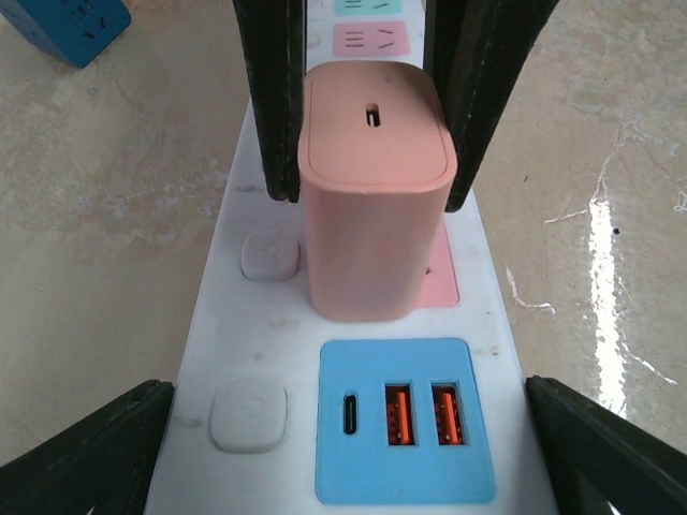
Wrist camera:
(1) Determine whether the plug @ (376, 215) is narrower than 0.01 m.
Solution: no
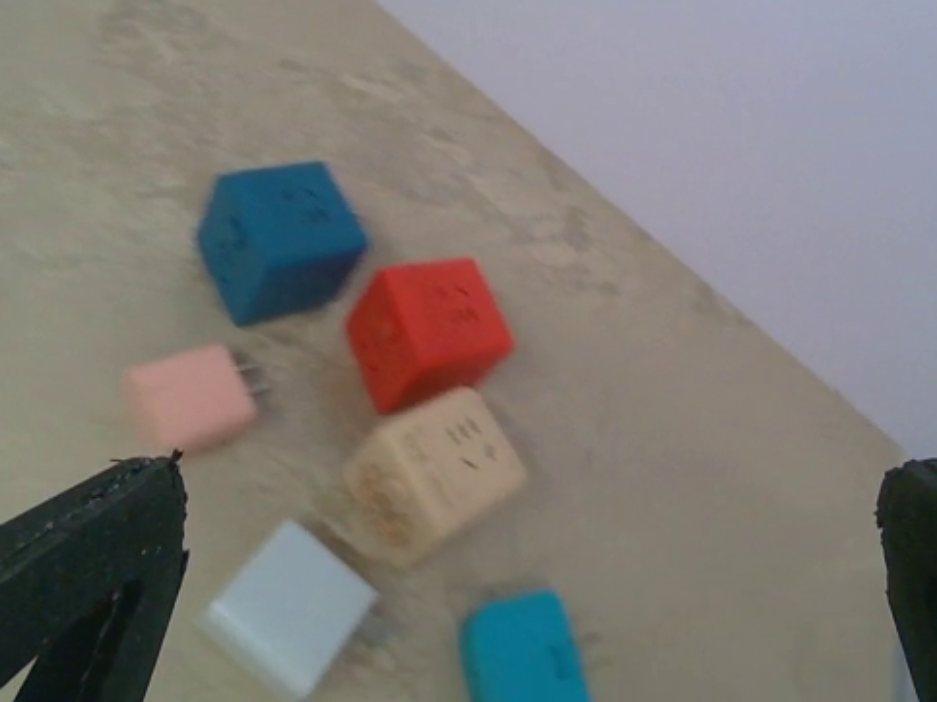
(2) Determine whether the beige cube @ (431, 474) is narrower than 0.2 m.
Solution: yes
